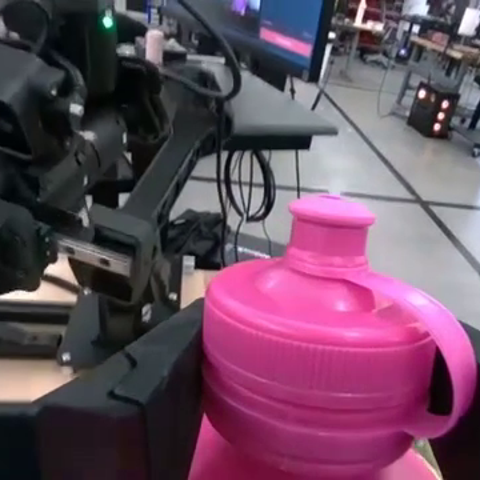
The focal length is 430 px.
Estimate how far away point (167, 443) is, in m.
0.07
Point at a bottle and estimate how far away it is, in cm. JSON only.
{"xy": [326, 335], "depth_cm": 6.9}
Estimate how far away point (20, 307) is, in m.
0.51
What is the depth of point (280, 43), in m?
0.70
